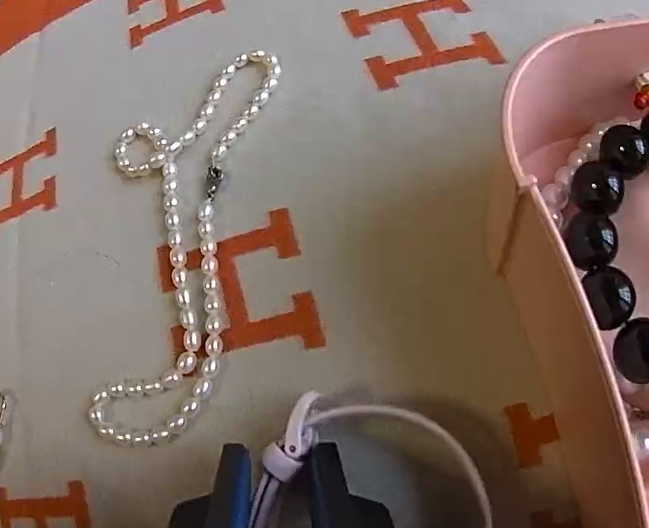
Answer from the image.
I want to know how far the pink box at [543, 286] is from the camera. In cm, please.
10.1
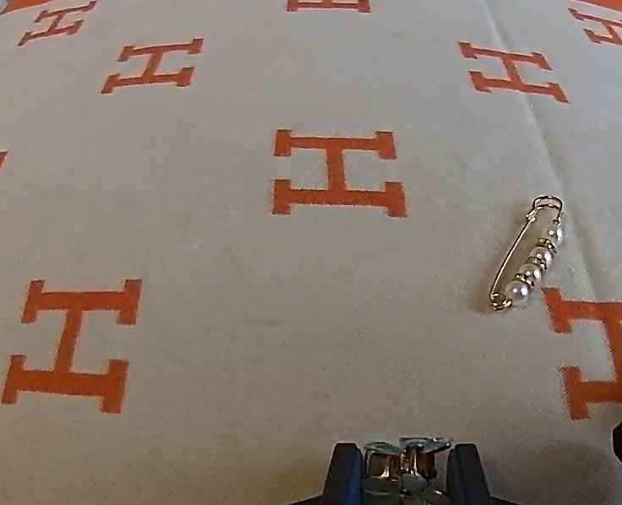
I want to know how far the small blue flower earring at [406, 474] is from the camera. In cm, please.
11.5
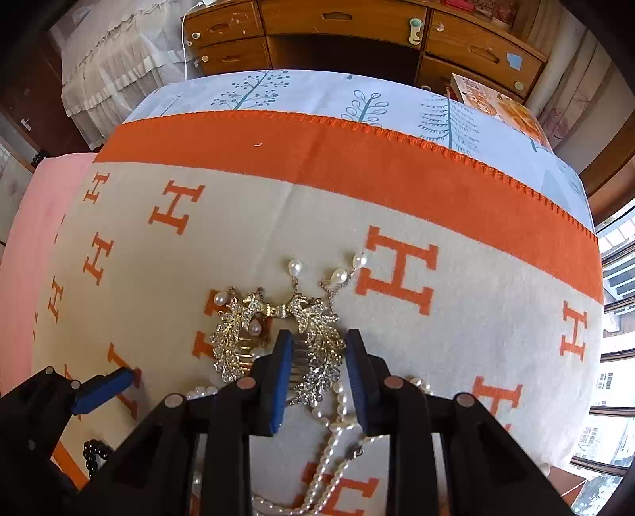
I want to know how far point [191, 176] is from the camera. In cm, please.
17.8
